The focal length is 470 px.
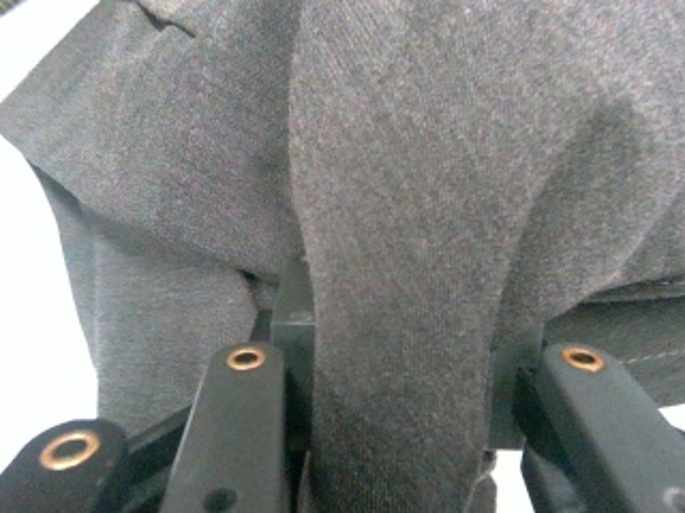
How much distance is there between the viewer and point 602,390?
2.57 inches

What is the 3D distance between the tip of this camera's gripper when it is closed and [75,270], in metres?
0.097

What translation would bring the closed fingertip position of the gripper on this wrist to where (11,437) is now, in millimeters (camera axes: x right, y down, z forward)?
(-111, 50, 30)

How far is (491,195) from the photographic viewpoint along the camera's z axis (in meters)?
0.068

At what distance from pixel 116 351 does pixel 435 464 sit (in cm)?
8.3

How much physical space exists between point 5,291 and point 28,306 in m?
0.012

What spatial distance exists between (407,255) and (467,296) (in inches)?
0.42

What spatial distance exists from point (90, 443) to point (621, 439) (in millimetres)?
67

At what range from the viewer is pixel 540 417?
71 millimetres

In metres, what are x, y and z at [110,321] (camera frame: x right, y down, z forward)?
(-0.058, 0.016, 0.116)

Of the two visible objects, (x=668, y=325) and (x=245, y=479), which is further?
(x=668, y=325)

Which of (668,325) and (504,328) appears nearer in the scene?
(504,328)

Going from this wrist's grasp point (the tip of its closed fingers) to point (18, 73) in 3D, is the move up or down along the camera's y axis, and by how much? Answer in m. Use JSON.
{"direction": "up", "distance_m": 0.085}

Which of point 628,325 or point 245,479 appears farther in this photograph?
point 628,325

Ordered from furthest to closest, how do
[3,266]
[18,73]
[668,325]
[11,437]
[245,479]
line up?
[18,73], [3,266], [11,437], [668,325], [245,479]

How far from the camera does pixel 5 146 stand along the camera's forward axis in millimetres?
184

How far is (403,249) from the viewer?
0.069 m

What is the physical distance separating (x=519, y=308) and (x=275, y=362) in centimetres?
4.0

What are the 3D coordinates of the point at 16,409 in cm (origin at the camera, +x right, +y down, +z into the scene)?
(-10.3, 4.8, 14.6)

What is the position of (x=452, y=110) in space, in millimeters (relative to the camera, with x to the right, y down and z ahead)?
(16, -21, 68)

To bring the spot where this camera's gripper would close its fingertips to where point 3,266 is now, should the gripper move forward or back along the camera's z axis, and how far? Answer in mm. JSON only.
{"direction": "forward", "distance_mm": 53}

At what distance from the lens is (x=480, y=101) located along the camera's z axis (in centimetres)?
6.8

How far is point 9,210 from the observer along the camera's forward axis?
0.569 feet

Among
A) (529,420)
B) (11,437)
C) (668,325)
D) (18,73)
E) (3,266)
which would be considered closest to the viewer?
(529,420)

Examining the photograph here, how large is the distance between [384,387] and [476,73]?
0.048 m

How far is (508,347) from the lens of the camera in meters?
0.078

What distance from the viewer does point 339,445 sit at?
72 millimetres
